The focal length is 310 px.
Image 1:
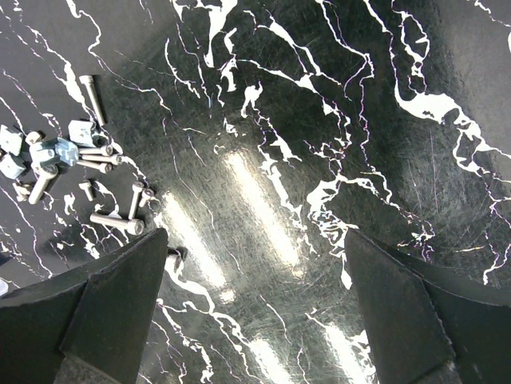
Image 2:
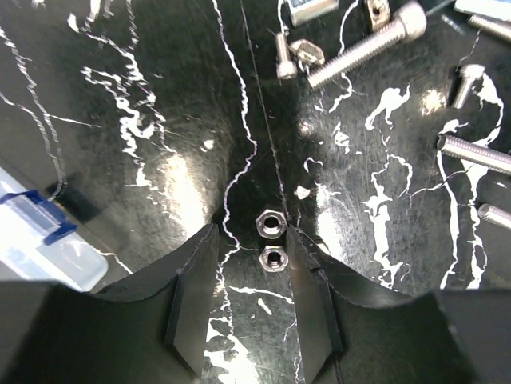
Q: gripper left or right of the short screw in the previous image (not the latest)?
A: Right
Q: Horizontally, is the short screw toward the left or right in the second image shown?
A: Right
